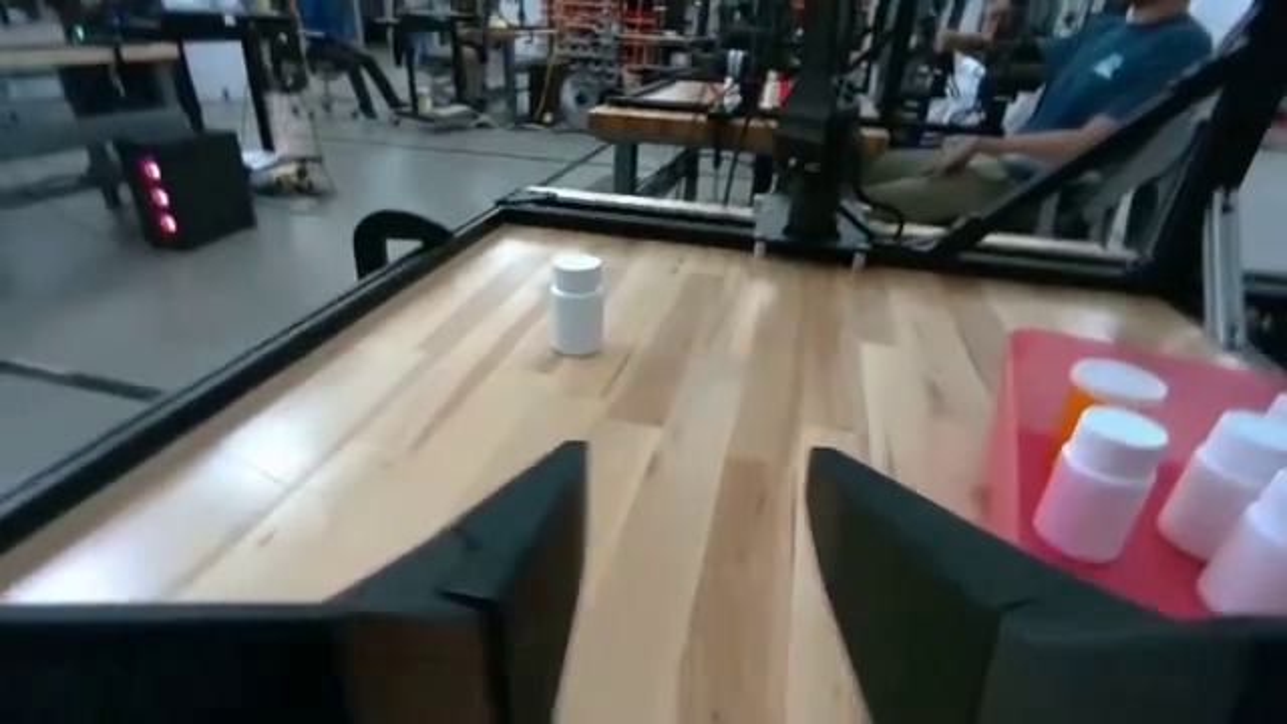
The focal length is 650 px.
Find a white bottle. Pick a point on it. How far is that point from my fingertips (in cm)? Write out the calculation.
Where the fingertips would meet: at (708, 482), depth ≈ 11.0 cm
White bottle: at (1115, 451), depth ≈ 30.0 cm
Ahead = object depth − fingertip depth = 30.0 − 11.0 = 19.0 cm
Right of the fingertips ≈ 20.7 cm
Down from the fingertips ≈ 1.9 cm
Straight-line distance = √(ahead² + right² + down²) = √(19.0² + 20.7² + 1.9²) = 28.2 cm
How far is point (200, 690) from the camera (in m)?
0.04
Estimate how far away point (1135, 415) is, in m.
0.32
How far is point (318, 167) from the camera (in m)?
4.16
